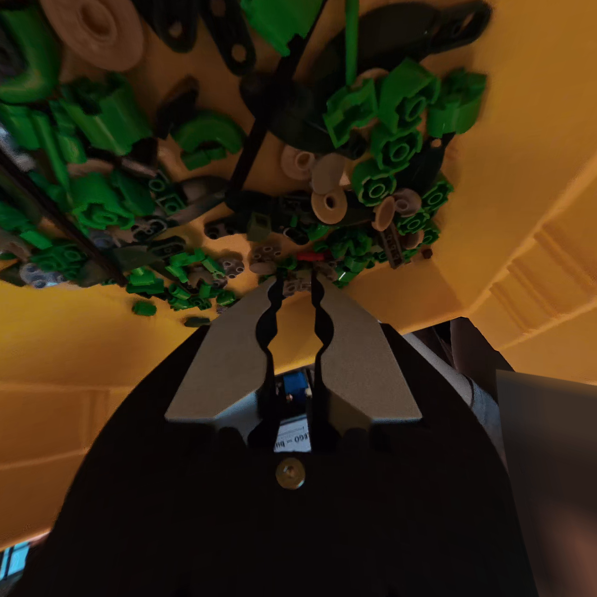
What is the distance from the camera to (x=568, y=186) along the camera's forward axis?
0.221 ft

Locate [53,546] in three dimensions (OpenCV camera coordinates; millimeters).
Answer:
(-43, 44, 44)

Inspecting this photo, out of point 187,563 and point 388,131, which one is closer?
point 187,563

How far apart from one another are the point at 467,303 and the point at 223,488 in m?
0.164

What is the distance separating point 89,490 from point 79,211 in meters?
0.073

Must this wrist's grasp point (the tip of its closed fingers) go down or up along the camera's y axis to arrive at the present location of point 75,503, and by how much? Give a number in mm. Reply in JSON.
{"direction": "down", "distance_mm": 55}

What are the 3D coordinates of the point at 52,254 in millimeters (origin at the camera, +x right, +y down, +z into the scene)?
(-93, -17, 95)

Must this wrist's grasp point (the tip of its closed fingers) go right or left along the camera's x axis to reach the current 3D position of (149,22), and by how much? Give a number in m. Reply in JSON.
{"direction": "left", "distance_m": 0.031}

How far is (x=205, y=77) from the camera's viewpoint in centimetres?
6.7

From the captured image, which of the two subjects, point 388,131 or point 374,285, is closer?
point 388,131

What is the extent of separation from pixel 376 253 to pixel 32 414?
0.174 meters

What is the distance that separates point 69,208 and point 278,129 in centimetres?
7.2

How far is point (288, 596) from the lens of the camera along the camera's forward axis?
37 millimetres

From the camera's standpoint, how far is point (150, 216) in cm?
9.6

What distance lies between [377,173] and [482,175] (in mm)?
40

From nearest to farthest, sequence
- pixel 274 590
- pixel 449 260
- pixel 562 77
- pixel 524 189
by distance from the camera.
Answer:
pixel 274 590, pixel 562 77, pixel 524 189, pixel 449 260

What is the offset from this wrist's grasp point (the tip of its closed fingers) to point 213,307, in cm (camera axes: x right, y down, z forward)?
(-6.0, 2.1, 2.6)

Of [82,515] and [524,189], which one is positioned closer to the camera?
[82,515]

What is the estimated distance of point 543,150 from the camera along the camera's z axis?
0.229ft

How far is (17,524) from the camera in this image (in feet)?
0.287

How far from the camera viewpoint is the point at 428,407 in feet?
0.217

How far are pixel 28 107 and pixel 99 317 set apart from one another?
9.8cm

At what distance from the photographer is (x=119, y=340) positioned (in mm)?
137

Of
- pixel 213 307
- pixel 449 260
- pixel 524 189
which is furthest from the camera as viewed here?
pixel 213 307

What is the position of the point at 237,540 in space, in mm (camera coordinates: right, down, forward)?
(-10, 40, 42)

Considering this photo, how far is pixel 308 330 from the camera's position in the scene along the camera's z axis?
190 millimetres

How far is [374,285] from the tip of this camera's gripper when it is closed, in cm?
6.4
